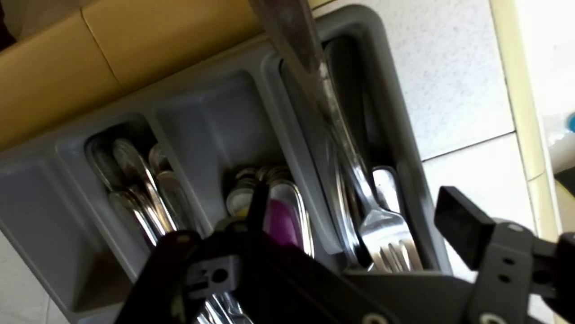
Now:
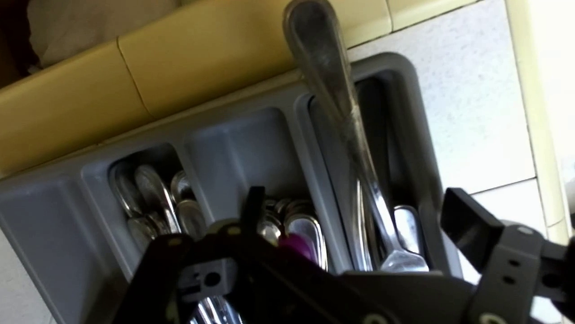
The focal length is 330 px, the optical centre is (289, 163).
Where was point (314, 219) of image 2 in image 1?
[294, 185]
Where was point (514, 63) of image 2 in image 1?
[490, 12]
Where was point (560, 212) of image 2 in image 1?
[541, 166]
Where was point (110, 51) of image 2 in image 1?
[74, 22]
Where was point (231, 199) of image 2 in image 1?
[210, 168]
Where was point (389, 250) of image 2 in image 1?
[367, 209]
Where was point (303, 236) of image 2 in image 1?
[284, 202]
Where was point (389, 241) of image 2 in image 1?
[367, 201]
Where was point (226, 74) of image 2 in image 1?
[196, 41]
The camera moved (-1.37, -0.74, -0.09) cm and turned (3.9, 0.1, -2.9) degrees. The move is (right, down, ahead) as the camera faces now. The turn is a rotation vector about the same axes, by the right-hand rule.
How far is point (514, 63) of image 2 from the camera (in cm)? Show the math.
Match in image 1: (490, 12)
Lens distortion: small
Without the rotation = (490, 12) rotated by (-3.9, -0.1, 2.9) degrees = (490, 48)
Shift in x = 490 − 514 = -24 px
Pixels from centre = 490 − 289 = 201 px
Depth = (focal length × move right − pixels from centre × move ahead) / shift = (330 × (-1.37) − 201 × (-0.09)) / (-24) = (-452.1 − (-18.09)) / (-24) = -434.01 / (-24) = 18.1 cm
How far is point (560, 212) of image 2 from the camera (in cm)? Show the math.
Match in image 1: (541, 166)
Lens distortion: small
Without the rotation = (541, 166) rotated by (-3.9, -0.1, 2.9) degrees = (540, 201)
Shift in x = 540 − 560 = -20 px
Pixels from centre = 540 − 289 = 251 px
Depth = (focal length × move right − pixels from centre × move ahead) / shift = (330 × (-1.37) − 251 × (-0.09)) / (-20) = (-452.1 − (-22.59)) / (-20) = -429.51 / (-20) = 21.5 cm
